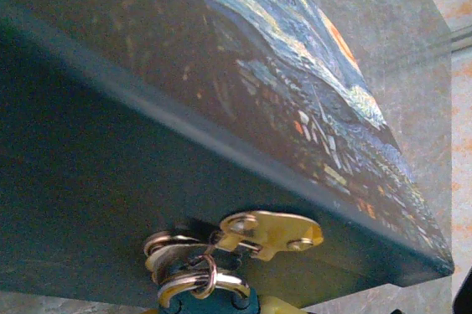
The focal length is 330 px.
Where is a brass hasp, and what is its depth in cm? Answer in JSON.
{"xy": [272, 231], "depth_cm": 6.6}
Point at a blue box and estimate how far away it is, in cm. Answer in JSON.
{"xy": [92, 164], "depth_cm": 5.3}
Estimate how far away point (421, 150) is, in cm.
44.3
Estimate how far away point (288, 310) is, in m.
0.08
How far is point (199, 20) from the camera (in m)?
0.06
